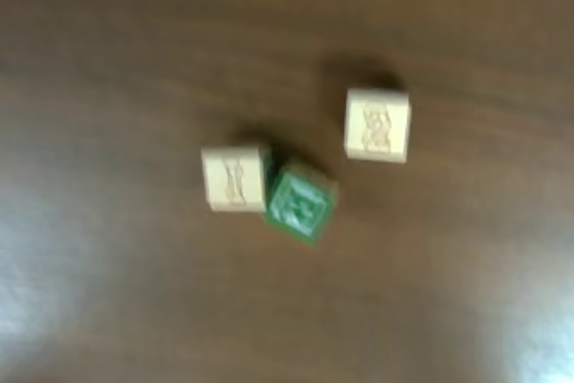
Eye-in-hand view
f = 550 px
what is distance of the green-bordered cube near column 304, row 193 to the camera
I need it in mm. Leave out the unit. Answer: 286
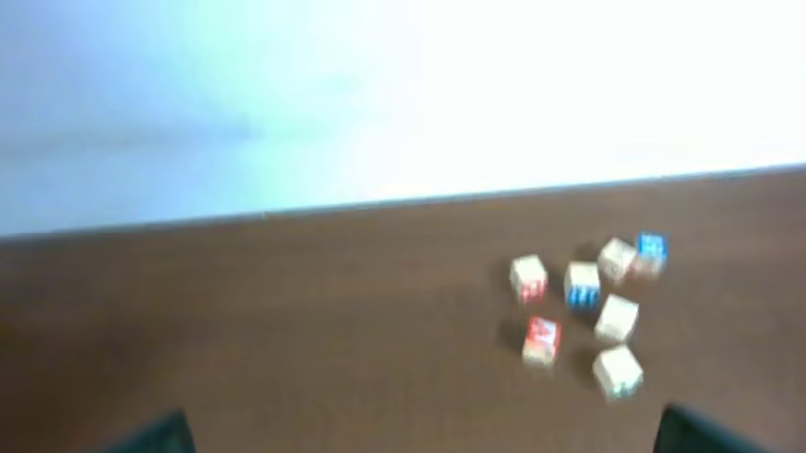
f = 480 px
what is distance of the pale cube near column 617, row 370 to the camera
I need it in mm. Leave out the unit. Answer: 438
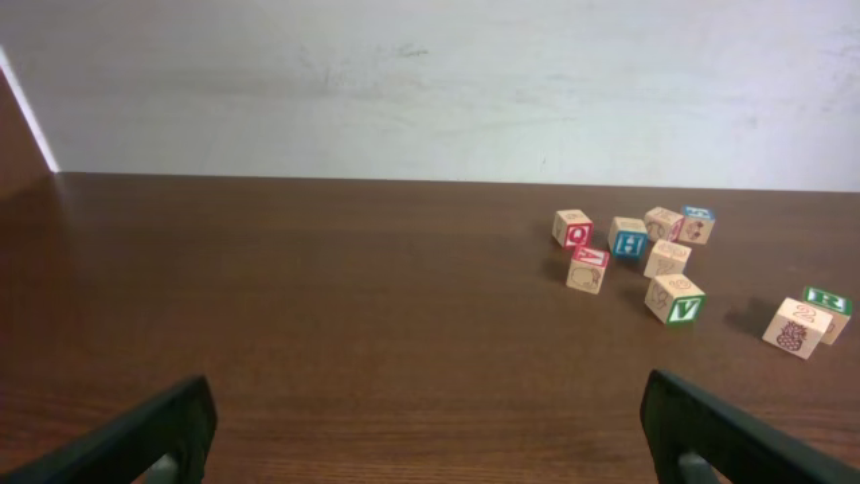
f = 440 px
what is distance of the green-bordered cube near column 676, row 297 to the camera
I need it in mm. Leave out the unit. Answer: 354
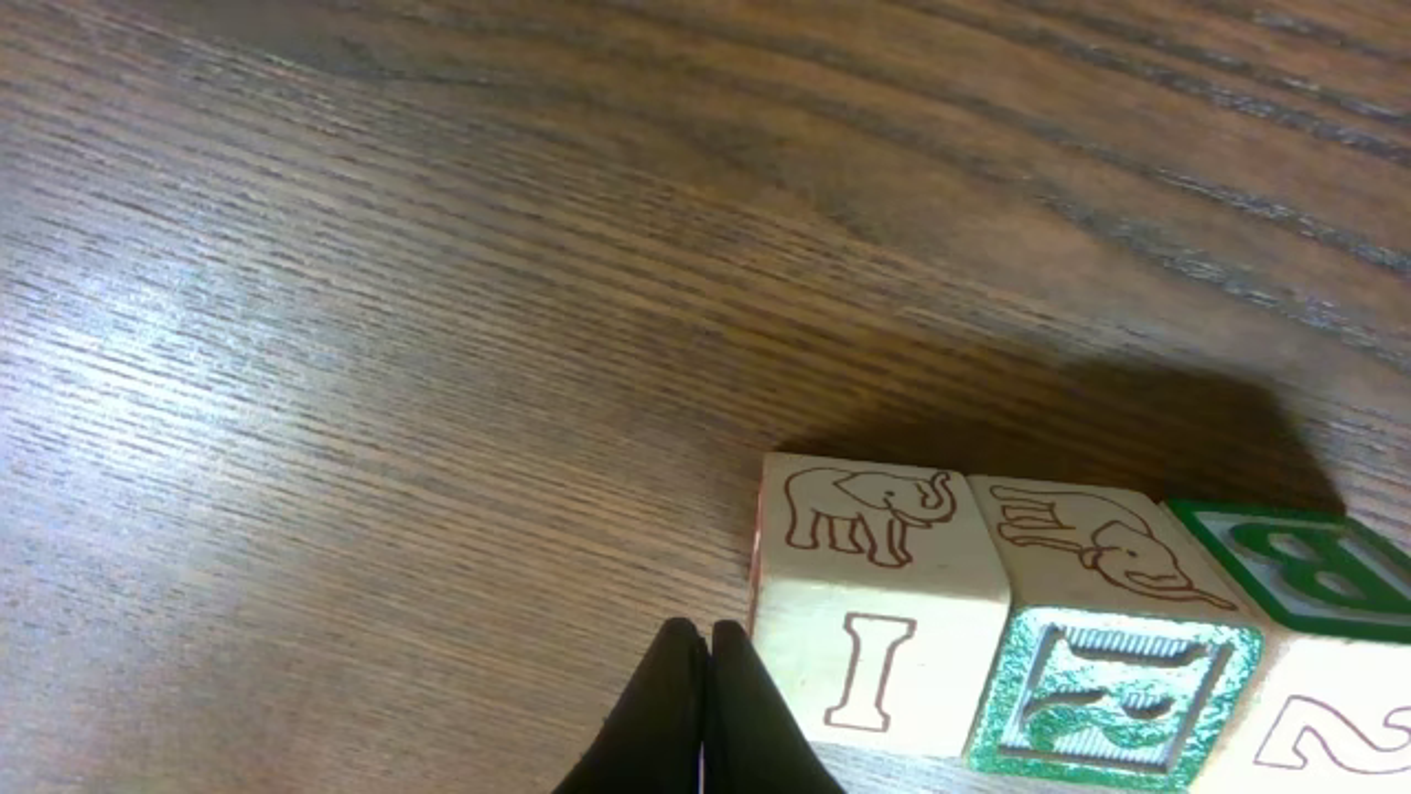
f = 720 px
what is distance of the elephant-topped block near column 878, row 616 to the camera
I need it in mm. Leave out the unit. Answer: 86
